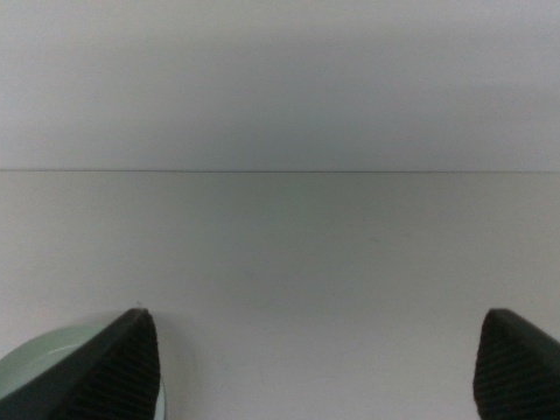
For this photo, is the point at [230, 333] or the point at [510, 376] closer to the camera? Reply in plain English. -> From the camera's viewpoint, the closer of the point at [230, 333] and the point at [510, 376] is the point at [510, 376].
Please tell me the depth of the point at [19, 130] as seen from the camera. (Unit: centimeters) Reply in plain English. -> Relative to the camera, the point at [19, 130] sits at a depth of 66.4 cm.
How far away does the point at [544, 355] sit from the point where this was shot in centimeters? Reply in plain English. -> The camera sees the point at [544, 355] at a depth of 9.3 cm.
